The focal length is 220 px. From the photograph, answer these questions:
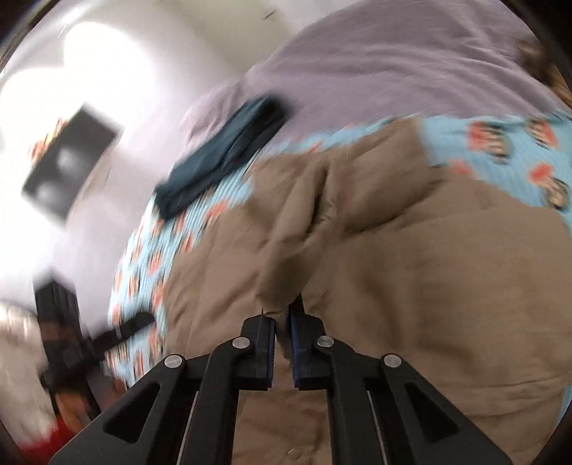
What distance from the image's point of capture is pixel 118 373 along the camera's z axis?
0.379 m

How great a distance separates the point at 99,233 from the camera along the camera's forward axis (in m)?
1.051

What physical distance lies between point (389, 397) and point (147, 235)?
0.659m

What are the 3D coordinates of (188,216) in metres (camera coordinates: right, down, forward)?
(-0.200, -0.061, 0.453)

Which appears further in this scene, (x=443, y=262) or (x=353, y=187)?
(x=353, y=187)

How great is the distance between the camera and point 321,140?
29.3 cm

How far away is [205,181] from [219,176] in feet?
0.130

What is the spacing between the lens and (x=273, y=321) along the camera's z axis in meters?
0.096

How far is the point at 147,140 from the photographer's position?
51.23 inches

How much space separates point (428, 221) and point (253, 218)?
0.185 meters

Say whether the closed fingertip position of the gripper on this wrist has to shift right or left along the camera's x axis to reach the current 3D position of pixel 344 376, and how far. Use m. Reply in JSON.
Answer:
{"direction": "right", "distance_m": 0.019}

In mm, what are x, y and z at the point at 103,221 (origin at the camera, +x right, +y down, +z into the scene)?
(-1121, -150, 1076)

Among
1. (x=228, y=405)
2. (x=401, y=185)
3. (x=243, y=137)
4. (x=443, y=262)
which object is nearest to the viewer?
(x=228, y=405)

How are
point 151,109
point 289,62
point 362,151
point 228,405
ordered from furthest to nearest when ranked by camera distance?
1. point 151,109
2. point 289,62
3. point 362,151
4. point 228,405

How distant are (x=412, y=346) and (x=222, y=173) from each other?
17.97 inches

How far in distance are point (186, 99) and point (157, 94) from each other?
307 mm

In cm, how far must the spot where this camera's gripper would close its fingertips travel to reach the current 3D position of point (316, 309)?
6.1

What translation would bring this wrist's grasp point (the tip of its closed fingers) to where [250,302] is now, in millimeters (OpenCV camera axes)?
(-30, 19, 83)

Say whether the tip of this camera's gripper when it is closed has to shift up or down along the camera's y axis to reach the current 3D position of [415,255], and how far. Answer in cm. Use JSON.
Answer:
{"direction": "up", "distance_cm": 2.8}

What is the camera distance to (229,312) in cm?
21.9

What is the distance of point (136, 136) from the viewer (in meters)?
1.217

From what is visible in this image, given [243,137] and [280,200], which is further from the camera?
[243,137]

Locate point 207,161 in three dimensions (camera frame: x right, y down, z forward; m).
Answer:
(-0.172, -0.198, 0.483)

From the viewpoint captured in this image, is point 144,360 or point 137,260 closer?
point 144,360

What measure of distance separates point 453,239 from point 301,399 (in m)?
0.176

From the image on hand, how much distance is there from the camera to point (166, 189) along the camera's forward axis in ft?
1.624

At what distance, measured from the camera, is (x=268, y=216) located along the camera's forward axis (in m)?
0.234
